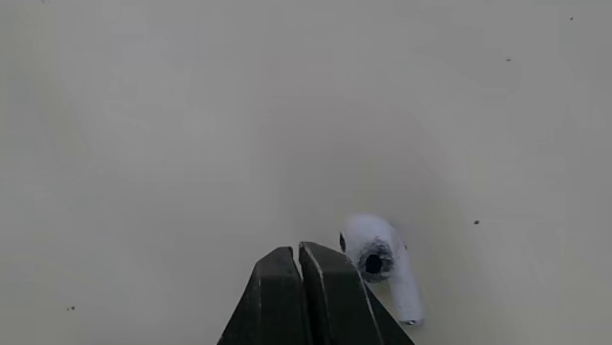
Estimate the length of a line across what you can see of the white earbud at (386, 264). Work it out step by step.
Actual size ~ 2.9 cm
Opposite edges: (352, 216), (424, 317)
Size in the image = sqrt((424 - 352)**2 + (317 - 216)**2) = 124 px
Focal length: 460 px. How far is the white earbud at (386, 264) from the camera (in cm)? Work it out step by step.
Depth = focal length * actual size / size in the image = 460 * 2.9 / 124 = 10.8 cm
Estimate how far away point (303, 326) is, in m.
0.07
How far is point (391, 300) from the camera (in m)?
0.11
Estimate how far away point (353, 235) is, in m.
0.11
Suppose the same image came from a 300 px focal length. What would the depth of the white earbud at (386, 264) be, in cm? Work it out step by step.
Depth = focal length * actual size / size in the image = 300 * 2.9 / 124 = 7.0 cm
